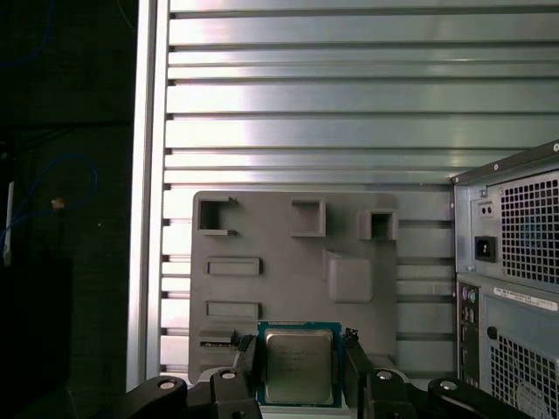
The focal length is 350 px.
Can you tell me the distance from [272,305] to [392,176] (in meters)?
0.191

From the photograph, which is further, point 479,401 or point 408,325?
point 408,325

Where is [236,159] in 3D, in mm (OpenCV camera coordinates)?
(-47, -61, 387)

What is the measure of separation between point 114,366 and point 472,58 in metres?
1.374

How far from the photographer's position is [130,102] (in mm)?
1291

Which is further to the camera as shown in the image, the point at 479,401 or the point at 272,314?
the point at 272,314

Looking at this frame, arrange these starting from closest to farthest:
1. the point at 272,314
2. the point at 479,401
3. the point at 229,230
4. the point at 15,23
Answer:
1. the point at 479,401
2. the point at 229,230
3. the point at 272,314
4. the point at 15,23

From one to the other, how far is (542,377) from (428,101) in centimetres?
27.7

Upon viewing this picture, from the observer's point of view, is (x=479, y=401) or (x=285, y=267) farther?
(x=285, y=267)

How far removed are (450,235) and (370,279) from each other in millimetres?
189

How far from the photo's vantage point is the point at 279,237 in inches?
14.61

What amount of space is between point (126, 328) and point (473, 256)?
3.998ft

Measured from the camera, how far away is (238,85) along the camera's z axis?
1.284 ft

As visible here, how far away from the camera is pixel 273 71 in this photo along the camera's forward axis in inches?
15.37

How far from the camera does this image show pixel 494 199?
0.314 metres

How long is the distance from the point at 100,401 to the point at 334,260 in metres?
1.364

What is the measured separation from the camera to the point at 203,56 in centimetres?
39.5

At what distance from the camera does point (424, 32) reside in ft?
1.255

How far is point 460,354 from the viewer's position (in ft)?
1.140

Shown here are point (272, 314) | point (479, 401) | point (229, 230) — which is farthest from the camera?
point (272, 314)

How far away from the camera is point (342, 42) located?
38.8cm

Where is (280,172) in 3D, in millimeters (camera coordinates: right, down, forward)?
(3, -46, 384)

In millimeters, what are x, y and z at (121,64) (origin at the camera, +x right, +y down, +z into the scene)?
(-595, -572, 1305)
